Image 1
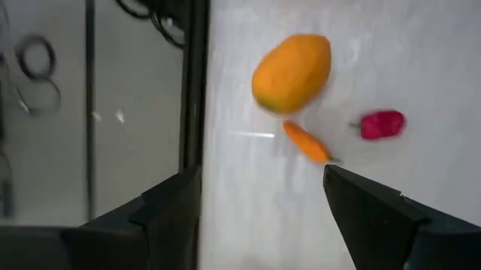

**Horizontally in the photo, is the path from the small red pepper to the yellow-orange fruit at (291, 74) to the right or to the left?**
Left

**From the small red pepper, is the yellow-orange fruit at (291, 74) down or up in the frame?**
Up

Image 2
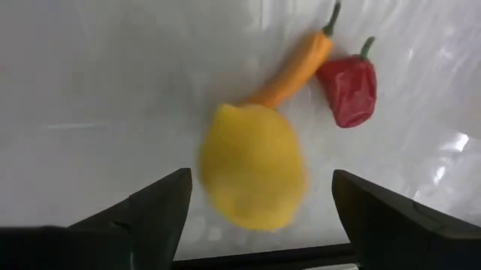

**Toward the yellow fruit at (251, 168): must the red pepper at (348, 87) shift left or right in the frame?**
Left

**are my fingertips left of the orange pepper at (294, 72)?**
Yep

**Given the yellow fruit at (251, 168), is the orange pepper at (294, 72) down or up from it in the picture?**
Up

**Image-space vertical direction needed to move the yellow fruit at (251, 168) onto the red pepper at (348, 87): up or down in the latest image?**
Up

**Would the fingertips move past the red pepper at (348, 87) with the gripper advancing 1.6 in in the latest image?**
Yep

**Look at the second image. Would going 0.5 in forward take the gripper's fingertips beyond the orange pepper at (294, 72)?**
Nope

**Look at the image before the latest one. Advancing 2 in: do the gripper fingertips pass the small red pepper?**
Nope

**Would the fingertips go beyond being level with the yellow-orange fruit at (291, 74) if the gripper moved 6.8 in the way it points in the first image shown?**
Yep

